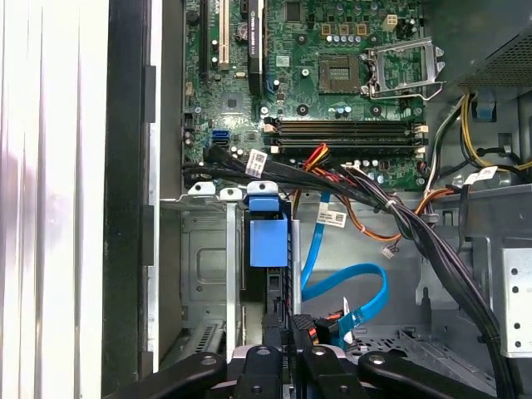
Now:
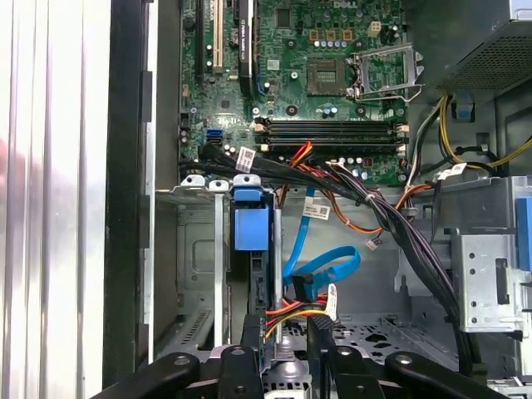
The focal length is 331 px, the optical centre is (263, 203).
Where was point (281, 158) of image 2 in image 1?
[292, 161]
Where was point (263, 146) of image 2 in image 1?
[273, 148]
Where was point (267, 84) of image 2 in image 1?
[276, 82]
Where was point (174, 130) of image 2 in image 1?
[178, 131]
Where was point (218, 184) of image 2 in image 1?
[230, 193]
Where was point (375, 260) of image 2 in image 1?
[392, 269]
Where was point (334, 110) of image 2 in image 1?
[348, 109]
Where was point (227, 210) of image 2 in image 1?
[240, 221]
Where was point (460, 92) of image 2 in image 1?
[482, 90]
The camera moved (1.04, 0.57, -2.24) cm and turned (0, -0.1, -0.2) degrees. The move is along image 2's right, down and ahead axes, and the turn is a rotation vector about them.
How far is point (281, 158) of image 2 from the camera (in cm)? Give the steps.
Match in image 1: (292, 161)
Lens distortion: small
With the camera's turn undone = (292, 161) rotated by (0, 0.1, 0.2) degrees = (293, 161)
Parallax in x = 293 - 281 = 12 px
Pixels from centre = 293 - 263 = 30 px
Depth = (focal length * move right - pixels from centre * move ahead) / parallax = (331 * 1.04 - 30 * (-2.24)) / 12 = (344.24 - (-67.2)) / 12 = 411.44 / 12 = 34.3 cm
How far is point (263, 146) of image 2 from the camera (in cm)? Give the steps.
Match in image 1: (273, 148)
Lens distortion: small
With the camera's turn undone = (273, 148) rotated by (0, 0.1, 0.2) degrees = (274, 148)
Parallax in x = 274 - 263 = 11 px
Pixels from centre = 274 - 263 = 11 px
Depth = (focal length * move right - pixels from centre * move ahead) / parallax = (331 * 1.04 - 11 * (-2.24)) / 11 = (344.24 - (-24.64)) / 11 = 368.88 / 11 = 33.5 cm
